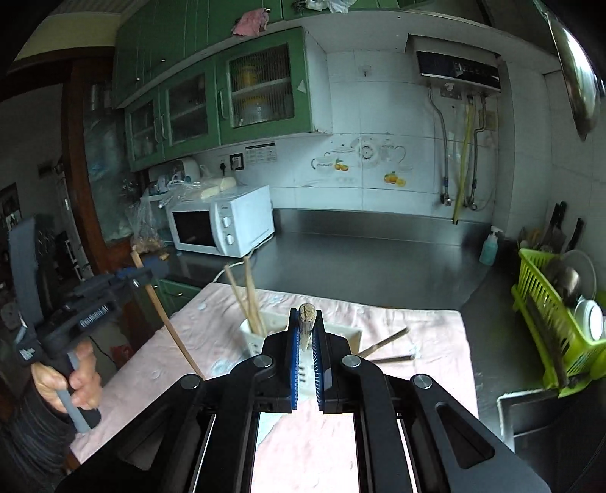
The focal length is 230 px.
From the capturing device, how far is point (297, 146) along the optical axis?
3.328ft

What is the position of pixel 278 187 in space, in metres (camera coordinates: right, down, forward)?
(-0.116, -0.357, 1.140)

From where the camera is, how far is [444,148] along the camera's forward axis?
788 millimetres

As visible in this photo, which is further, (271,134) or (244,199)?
(244,199)

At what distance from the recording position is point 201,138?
2.631ft

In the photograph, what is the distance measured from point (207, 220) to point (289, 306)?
0.54m

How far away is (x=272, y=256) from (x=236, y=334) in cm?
45.6

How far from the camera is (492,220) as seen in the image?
2.634 feet

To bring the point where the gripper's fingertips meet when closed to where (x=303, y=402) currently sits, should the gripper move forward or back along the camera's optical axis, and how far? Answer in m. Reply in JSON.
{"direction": "forward", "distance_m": 0.244}

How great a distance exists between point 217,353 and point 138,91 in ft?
4.00

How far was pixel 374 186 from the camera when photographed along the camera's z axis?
0.99 m

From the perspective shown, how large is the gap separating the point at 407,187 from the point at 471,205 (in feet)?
1.04

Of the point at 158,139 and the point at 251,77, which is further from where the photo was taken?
the point at 158,139

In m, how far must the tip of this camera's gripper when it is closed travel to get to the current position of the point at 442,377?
0.43

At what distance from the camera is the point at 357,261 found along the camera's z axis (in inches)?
34.53

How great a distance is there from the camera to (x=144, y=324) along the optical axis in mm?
1257

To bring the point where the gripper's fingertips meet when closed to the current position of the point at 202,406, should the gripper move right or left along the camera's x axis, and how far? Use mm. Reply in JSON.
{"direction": "left", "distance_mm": 34}

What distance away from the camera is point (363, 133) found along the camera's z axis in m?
0.89

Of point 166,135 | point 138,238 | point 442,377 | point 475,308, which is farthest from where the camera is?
point 138,238

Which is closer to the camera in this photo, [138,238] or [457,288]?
[457,288]

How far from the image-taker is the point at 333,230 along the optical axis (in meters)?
1.12

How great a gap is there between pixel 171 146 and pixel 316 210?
2.534ft

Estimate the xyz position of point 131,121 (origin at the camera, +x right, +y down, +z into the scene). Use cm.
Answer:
(-96.4, -76.9, 88.1)

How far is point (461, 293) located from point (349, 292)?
0.38 meters

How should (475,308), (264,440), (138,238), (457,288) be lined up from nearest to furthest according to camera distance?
1. (264,440)
2. (475,308)
3. (457,288)
4. (138,238)

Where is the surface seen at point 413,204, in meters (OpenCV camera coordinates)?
(0.508, -0.243, 0.960)

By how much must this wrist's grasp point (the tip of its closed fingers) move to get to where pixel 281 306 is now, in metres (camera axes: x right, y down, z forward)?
(-0.058, 0.098, 0.517)
